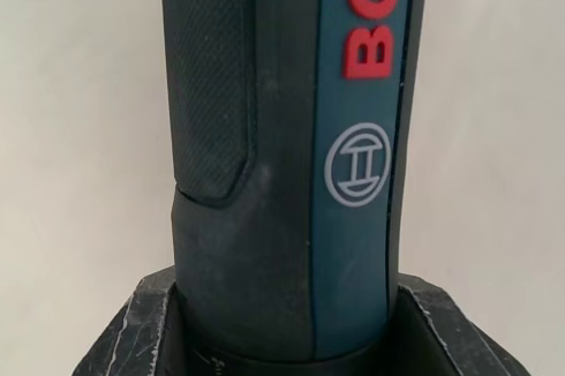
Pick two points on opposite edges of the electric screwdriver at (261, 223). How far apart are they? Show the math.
Actual span: about 3.5 cm
Endpoints: (173, 223), (399, 223)
Span in pixels = 399 - 173 = 226 px
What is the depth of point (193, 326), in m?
0.075
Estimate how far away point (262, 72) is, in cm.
5.7
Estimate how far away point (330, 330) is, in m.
0.068
